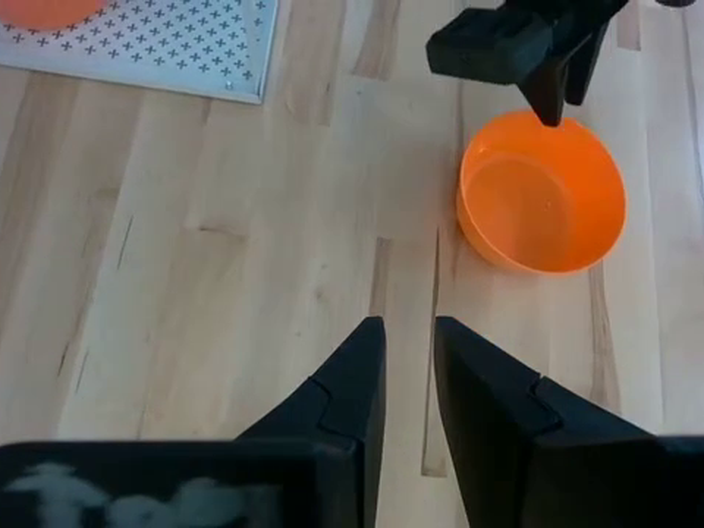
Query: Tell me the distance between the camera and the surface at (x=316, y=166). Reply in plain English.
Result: 34.8 cm from the camera.
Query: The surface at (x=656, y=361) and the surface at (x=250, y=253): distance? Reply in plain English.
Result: Roughly 30.5 cm.
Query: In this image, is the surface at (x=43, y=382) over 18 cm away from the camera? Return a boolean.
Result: true
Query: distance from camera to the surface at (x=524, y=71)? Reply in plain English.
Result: Maybe 22.4 cm.
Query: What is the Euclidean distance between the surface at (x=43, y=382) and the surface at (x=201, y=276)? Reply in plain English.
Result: My estimate is 11.0 cm.
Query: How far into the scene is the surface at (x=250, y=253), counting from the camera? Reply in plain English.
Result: Estimated at 32.7 cm.
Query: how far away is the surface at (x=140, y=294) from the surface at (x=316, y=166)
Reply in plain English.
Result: Looks like 14.7 cm.
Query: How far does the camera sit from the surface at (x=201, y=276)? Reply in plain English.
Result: Roughly 31.9 cm.
